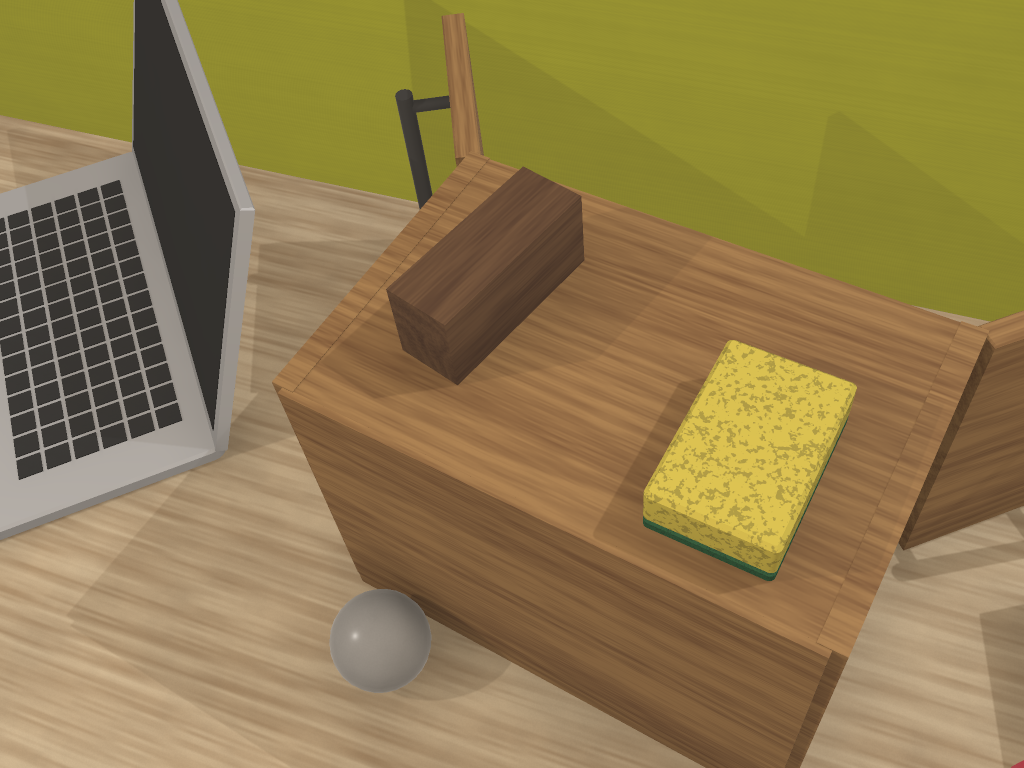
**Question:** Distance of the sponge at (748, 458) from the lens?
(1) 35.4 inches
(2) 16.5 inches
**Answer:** 2

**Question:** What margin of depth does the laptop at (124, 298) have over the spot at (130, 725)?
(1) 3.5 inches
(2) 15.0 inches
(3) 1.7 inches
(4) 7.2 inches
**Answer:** 4

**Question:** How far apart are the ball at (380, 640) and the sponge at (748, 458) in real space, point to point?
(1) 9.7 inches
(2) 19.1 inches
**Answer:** 1

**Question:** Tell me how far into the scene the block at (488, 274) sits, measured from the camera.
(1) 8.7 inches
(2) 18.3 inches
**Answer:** 2

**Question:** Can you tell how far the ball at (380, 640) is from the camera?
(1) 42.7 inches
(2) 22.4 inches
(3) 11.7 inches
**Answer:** 2

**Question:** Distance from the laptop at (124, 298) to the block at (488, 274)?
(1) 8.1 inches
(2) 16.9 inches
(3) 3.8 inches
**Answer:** 2

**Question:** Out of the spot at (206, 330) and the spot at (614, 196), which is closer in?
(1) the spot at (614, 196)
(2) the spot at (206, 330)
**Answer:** 2

